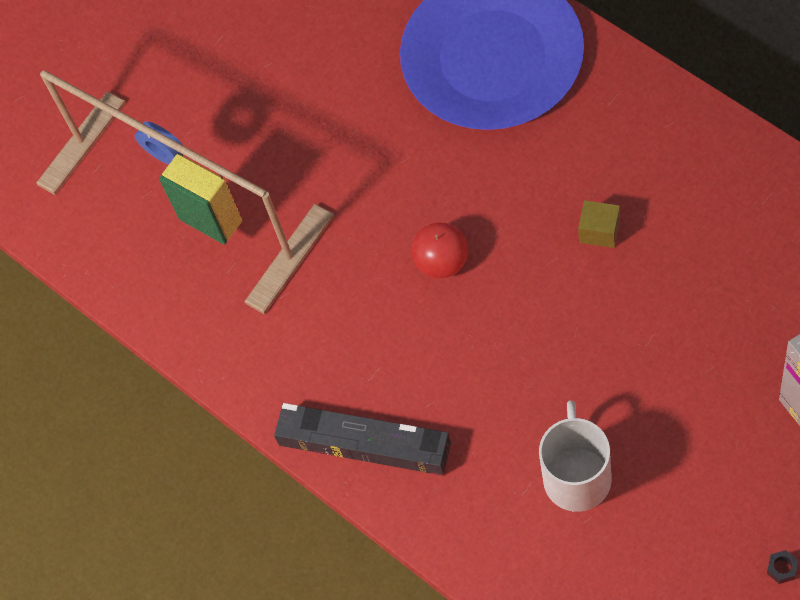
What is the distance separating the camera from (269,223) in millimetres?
2557

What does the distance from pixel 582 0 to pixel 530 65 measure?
44.2cm

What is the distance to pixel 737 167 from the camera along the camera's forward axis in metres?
2.511

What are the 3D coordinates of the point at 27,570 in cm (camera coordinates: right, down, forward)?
(-61.5, 44.6, 326.4)

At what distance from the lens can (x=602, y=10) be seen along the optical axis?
2986mm

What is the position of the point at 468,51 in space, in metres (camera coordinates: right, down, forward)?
(0.091, -0.329, 2.622)

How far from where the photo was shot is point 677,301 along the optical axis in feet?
8.023

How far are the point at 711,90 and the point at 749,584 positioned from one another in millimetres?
659

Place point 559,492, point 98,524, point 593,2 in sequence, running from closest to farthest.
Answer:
1. point 559,492
2. point 593,2
3. point 98,524

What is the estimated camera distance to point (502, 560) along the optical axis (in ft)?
7.665

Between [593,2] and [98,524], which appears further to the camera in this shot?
[98,524]

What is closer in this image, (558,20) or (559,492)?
(559,492)

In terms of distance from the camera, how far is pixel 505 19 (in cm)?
263.6

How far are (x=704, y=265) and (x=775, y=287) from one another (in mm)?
91

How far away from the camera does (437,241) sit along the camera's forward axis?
8.023 ft

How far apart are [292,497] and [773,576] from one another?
3.790ft

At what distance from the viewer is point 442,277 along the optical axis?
246.9cm
